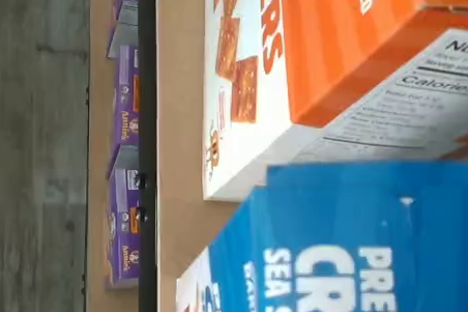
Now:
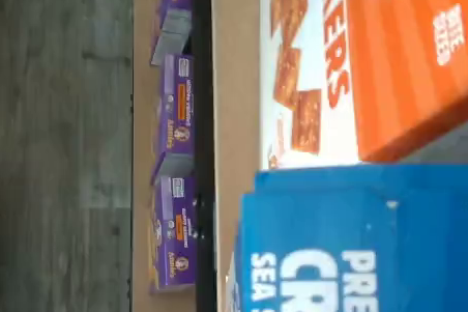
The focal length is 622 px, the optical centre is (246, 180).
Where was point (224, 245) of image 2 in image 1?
[165, 223]
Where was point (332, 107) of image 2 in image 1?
[267, 72]
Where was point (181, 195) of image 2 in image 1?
[136, 187]
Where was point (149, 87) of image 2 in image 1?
[106, 80]
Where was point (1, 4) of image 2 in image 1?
out of view
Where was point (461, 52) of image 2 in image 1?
out of view
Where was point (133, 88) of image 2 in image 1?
[89, 81]
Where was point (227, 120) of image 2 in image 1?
[170, 97]
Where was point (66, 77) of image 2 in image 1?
[20, 69]
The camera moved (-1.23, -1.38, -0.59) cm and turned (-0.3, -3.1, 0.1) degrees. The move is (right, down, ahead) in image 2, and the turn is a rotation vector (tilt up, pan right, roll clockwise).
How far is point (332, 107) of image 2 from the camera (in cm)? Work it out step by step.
Same point in image 1: (267, 72)
Lens distortion: small
Without the rotation = (267, 72) rotated by (0.3, 3.1, -0.1) degrees = (301, 68)
Parallax in y = 68 - 107 = -39 px
Pixels from centre = 68 - 180 = -112 px
Depth = (focal length × move down - pixels from centre × move ahead) / parallax = (622 × (-1.38) - (-112) × (-0.59)) / (-39) = (-858.36 - 66.08) / (-39) = -924.44 / (-39) = 23.7 cm
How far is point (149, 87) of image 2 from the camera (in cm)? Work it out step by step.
Same point in image 1: (106, 80)
Lens distortion: small
Without the rotation = (106, 80) rotated by (0.3, 3.1, -0.1) degrees = (141, 78)
Parallax in y = 78 - 87 = -9 px, too small to triangulate
Estimated depth ≈ 102.2 cm
